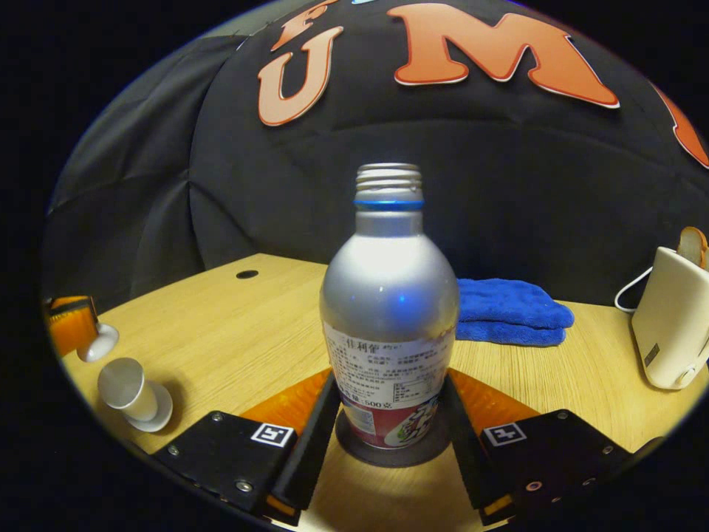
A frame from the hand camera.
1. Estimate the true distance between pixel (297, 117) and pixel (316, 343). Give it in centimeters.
Somewhere around 45.9 cm.
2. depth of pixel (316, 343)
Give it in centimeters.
It's roughly 25.6 cm from the lens.
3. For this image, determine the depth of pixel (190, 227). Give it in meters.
Approximately 0.607 m.
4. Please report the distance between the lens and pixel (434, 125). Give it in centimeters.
Its depth is about 27.6 cm.
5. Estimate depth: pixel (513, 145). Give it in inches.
Pixel (513, 145) sits about 9.1 in away.
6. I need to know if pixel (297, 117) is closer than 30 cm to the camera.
no
